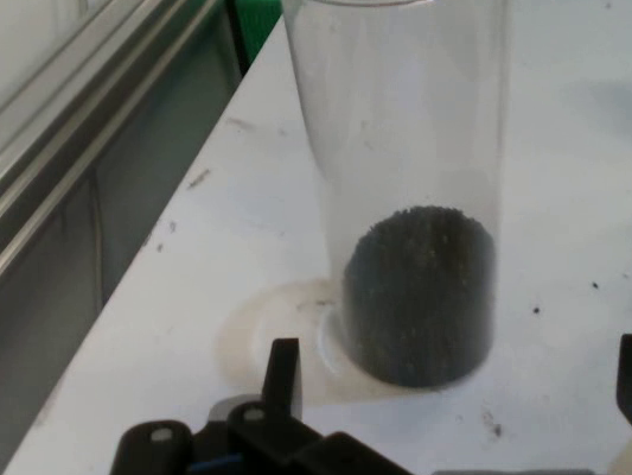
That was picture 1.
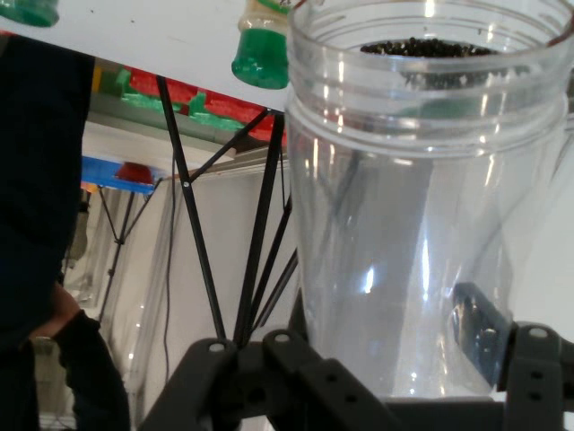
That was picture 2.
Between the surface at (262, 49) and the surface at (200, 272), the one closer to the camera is the surface at (262, 49).
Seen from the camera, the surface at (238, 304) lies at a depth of 169.3 cm.
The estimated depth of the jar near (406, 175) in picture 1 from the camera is 21.4 cm.
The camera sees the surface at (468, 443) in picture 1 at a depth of 26.4 cm.
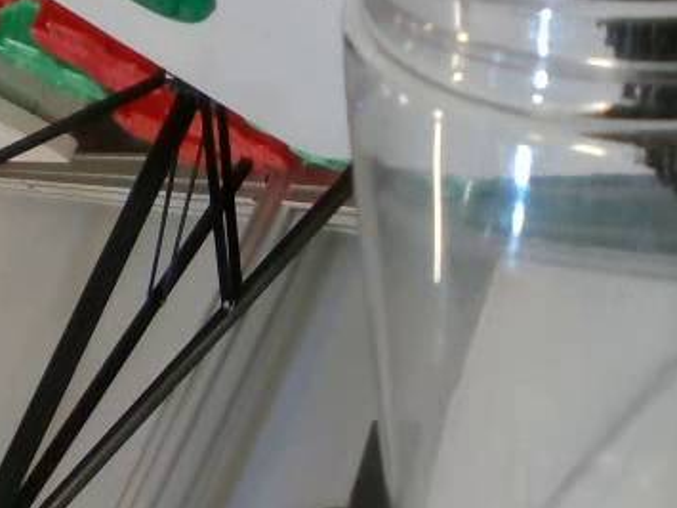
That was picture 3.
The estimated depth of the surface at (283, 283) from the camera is 117.3 cm.
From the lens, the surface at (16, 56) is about 115.7 cm away.
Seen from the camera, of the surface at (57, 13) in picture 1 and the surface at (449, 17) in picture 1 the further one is the surface at (57, 13) in picture 1.
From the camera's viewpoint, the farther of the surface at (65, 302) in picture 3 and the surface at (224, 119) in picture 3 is the surface at (65, 302) in picture 3.
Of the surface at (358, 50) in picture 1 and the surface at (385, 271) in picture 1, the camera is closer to the surface at (358, 50) in picture 1.
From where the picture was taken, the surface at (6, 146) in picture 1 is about 46.0 cm away.
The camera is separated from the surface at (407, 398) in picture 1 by 28.1 cm.
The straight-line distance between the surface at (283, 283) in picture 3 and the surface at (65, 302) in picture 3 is 60.3 cm.
